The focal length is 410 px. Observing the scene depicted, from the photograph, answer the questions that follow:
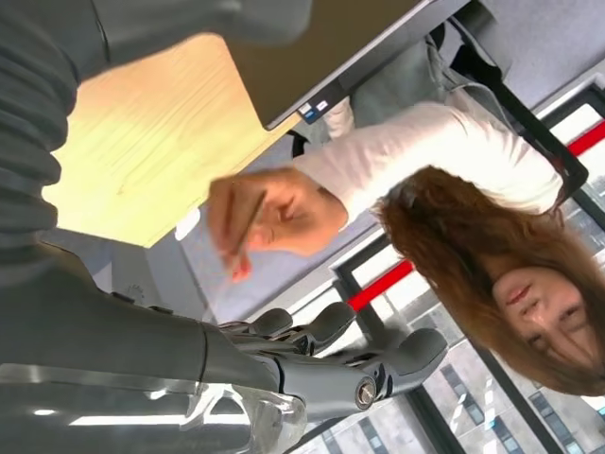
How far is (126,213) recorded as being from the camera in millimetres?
649

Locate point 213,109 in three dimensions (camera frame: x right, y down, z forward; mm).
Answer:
(-122, -162, 572)

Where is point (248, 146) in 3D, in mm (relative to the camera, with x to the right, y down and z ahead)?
(-87, -131, 671)

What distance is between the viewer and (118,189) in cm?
60.2

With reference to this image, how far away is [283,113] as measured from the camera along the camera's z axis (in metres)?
0.28

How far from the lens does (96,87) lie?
46.0 centimetres

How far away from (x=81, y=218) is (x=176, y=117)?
0.693 ft

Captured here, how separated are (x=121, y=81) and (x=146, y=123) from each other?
2.81 inches

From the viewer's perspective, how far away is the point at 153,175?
2.015ft

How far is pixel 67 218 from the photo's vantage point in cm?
59.6

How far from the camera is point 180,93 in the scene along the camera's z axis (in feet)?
1.71

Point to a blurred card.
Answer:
[248,224]

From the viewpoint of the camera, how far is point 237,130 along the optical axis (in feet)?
2.07
